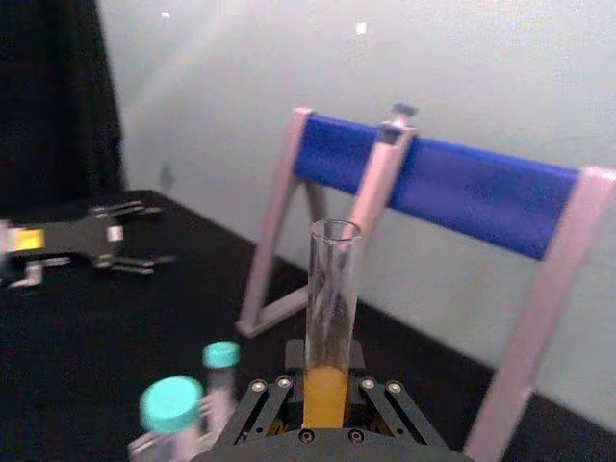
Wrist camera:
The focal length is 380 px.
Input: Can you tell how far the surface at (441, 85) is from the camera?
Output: 16.1 inches
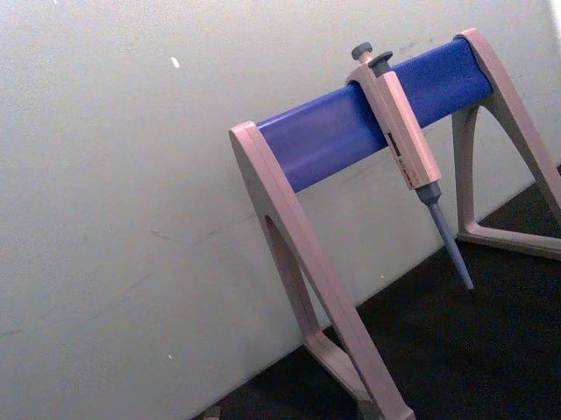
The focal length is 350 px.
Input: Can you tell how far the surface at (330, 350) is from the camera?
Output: 15.8 inches
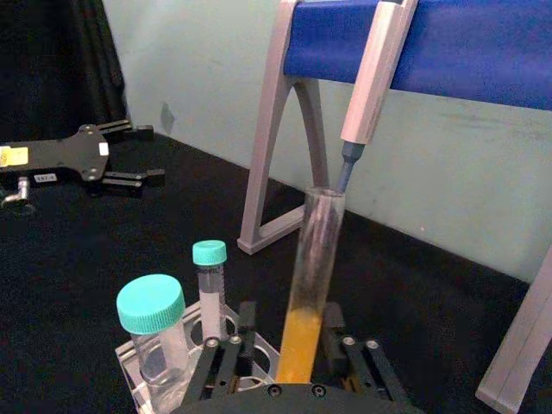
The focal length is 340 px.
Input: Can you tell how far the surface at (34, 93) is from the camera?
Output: 31.7 inches
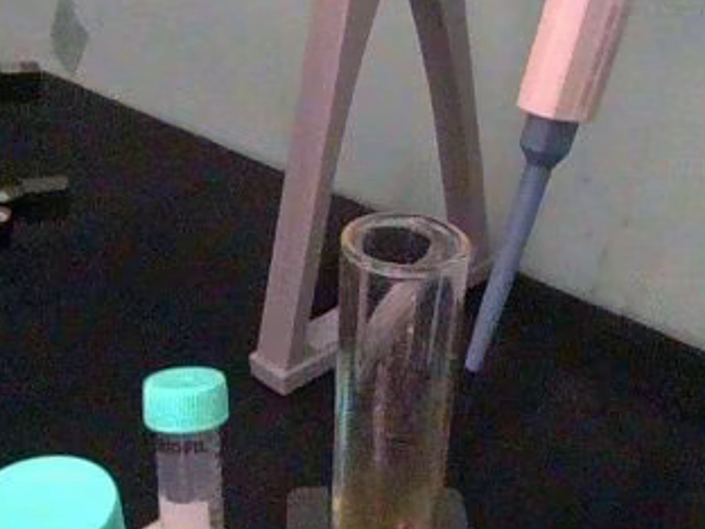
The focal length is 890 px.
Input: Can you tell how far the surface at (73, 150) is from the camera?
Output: 26.8 inches
